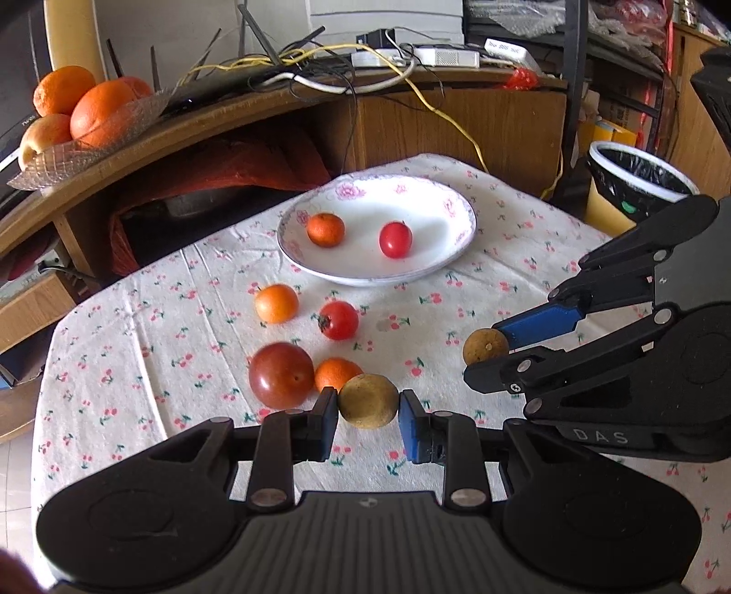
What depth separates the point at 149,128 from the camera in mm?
313

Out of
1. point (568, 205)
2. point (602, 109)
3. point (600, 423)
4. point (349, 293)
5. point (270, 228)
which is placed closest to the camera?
point (600, 423)

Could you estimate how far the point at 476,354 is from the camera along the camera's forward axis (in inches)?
6.78

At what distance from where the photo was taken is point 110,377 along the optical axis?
0.224m

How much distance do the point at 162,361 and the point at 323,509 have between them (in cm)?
23.8

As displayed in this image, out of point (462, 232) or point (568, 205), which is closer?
point (462, 232)

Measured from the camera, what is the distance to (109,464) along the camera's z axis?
0.557 ft

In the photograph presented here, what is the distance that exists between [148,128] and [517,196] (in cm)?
46.8

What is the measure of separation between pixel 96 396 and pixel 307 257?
0.225 metres

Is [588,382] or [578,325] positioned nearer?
[588,382]

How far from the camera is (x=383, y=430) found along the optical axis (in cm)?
19.4

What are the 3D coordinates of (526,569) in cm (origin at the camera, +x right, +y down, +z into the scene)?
(2.6, 4.0, 3.9)

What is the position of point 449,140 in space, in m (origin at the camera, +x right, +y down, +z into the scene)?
(0.127, -0.267, 0.456)

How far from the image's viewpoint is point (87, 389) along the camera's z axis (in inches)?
8.40

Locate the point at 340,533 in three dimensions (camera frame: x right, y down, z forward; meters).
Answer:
(-0.004, 0.038, 0.050)

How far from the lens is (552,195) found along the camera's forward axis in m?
0.614

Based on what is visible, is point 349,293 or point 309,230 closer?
point 349,293

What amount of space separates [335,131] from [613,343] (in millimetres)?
504

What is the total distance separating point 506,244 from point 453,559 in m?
0.311

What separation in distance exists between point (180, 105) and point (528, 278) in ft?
1.601

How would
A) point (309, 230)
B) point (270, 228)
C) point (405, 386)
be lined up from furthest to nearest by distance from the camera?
point (270, 228) → point (309, 230) → point (405, 386)

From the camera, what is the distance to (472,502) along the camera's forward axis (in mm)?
59

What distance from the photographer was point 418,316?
0.842 ft
